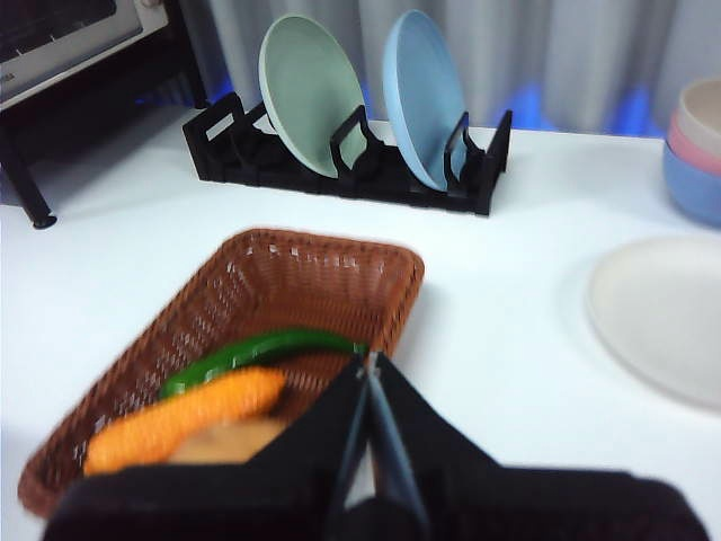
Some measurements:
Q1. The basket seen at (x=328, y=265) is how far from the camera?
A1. 467 mm

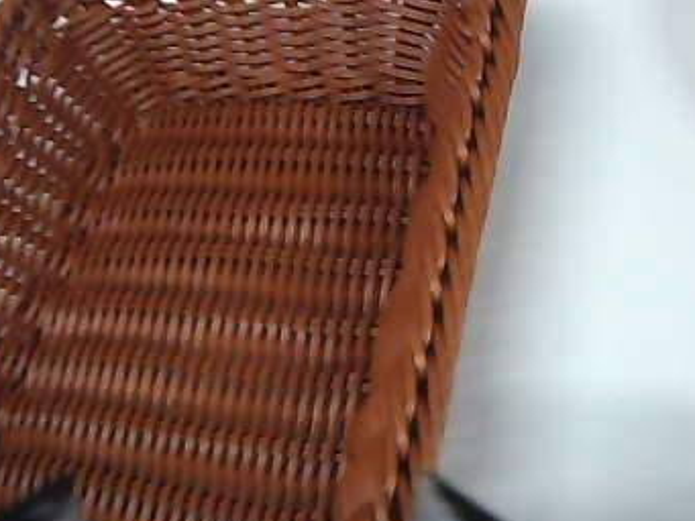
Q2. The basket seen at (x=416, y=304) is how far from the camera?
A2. 231 mm

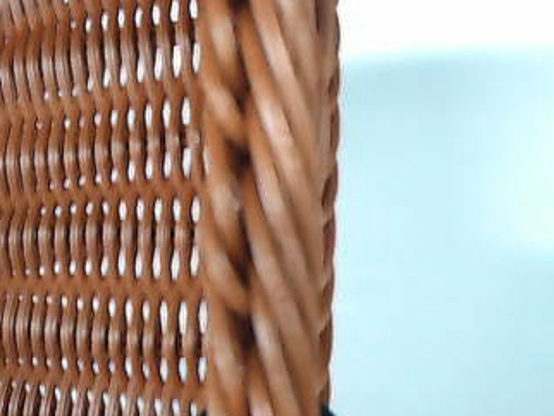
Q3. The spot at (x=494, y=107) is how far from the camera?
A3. 376 mm

